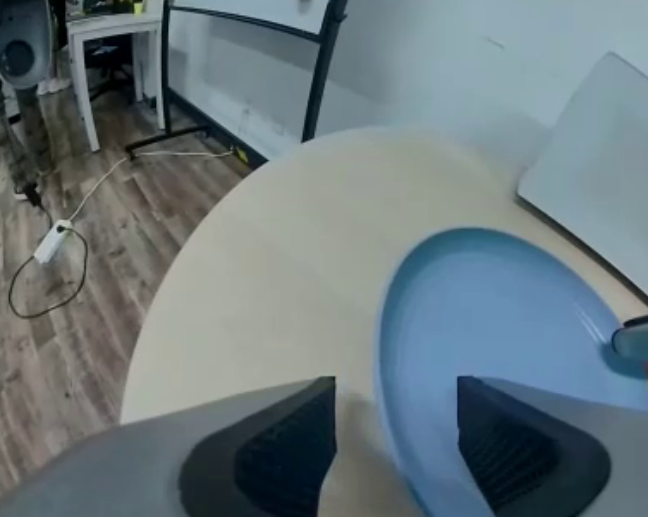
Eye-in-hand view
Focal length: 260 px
How far back from the lens is the plate at (521, 332)?
Options: 13cm | 6cm
Answer: 13cm
Tell me how far into the scene the spot at (413, 182) sits, measured from the camera.
Options: 17cm | 30cm | 53cm
Answer: 30cm
Estimate the distance between the camera and the spot at (162, 289).
Options: 16cm | 27cm | 47cm
Answer: 16cm
From the camera's point of view, is the spot at (446, 461) or the spot at (399, 47) farther away?
Options: the spot at (399, 47) | the spot at (446, 461)
Answer: the spot at (399, 47)
